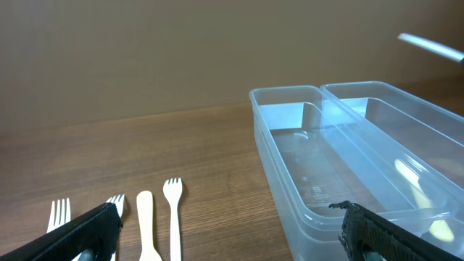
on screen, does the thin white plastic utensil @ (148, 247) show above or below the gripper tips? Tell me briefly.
In the picture, the thin white plastic utensil @ (148, 247) is below the gripper tips.

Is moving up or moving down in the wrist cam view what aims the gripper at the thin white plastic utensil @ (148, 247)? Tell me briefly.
Camera frame says down.

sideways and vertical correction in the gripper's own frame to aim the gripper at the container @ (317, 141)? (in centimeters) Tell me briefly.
Shift 16.7cm to the right and 14.8cm down.

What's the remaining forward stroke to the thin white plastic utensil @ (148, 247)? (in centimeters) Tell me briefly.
Approx. 11.5cm.

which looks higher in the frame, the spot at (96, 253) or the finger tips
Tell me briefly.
The finger tips are higher in the frame.

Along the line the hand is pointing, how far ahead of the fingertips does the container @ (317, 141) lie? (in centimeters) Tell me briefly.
About 33.3cm along the axis.

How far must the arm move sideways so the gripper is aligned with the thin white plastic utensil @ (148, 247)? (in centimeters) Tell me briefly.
Close to 9.7cm to the left.

